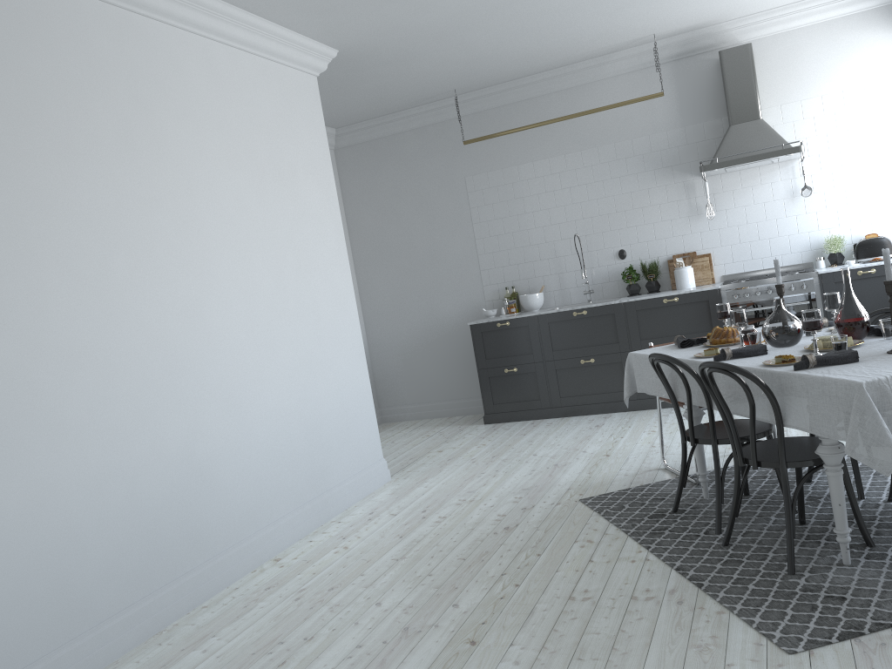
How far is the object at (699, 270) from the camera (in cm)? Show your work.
Endpoints: (669, 273), (713, 267)
Physical size ≈ 42.1 cm
Size in pixels = √((713 − 669)² + (273 − 267)²) = 44 px
Focal length ≈ 770 px
Distance = focal length × physical size ÷ size in pixels = 770 × 42.1 ÷ 44 = 736.8 cm
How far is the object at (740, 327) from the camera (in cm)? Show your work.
Endpoints: (737, 308), (745, 345)
Physical size ≈ 19.3 cm
Size in pixels = √((745 − 737)² + (345 − 308)²) = 38 px
Distance = focal length × physical size ÷ size in pixels = 770 × 19.3 ÷ 38 = 391.1 cm
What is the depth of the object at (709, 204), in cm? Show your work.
Endpoints: (705, 180), (711, 218)
Physical size ≈ 36.7 cm
Size in pixels = √((711 − 705)² + (218 − 180)²) = 38 px
Distance = focal length × physical size ÷ size in pixels = 770 × 36.7 ÷ 38 = 743.7 cm
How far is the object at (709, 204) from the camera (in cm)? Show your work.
Endpoints: (704, 180), (711, 219)
Physical size ≈ 37.0 cm
Size in pixels = √((711 − 704)² + (219 − 180)²) = 40 px
Distance = focal length × physical size ÷ size in pixels = 770 × 37.0 ÷ 40 = 712.2 cm
